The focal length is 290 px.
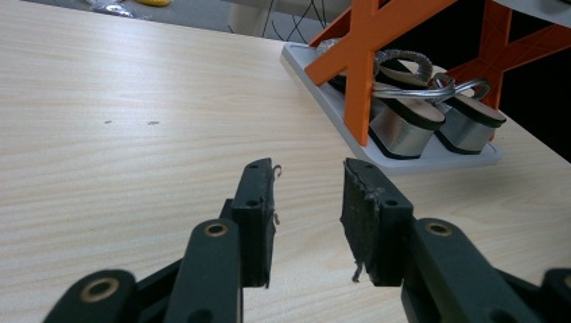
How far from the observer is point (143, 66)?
0.293m

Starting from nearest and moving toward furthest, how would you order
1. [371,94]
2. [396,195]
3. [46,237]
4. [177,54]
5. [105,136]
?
[396,195]
[46,237]
[105,136]
[371,94]
[177,54]

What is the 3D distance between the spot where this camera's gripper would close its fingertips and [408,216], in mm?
46

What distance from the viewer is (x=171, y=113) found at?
25.5 cm

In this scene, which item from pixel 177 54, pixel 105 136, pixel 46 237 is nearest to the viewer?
pixel 46 237

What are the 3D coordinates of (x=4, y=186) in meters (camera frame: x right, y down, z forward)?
(-0.161, 0.014, 0.167)

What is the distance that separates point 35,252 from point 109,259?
34 mm

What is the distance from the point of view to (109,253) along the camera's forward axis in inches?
6.26

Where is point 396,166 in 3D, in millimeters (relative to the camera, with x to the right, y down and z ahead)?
(109, 4, 285)

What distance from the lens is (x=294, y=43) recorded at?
1.430 ft

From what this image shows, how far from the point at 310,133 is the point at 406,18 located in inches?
5.16

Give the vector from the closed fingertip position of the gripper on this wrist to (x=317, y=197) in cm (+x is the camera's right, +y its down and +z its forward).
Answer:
(1.6, 2.2, 12.5)

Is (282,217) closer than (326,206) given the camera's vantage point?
Yes

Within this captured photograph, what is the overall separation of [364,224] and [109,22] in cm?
38.3

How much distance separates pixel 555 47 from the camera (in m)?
0.335

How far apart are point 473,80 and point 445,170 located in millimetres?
104

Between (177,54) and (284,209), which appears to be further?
(177,54)

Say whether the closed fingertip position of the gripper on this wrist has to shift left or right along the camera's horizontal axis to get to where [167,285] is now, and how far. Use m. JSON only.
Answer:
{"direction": "left", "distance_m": 0.037}

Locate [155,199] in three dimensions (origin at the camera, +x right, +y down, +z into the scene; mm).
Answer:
(-85, 25, 191)

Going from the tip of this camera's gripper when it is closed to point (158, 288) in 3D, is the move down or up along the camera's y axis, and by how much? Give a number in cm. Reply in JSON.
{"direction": "down", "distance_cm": 2.1}

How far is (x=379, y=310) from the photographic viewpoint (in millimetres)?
185

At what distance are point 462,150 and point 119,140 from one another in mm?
357

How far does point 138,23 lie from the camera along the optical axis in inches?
13.97

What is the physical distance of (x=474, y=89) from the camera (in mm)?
403

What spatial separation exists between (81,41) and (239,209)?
318 mm

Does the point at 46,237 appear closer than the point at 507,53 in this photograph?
Yes

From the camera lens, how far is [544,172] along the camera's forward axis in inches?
16.27
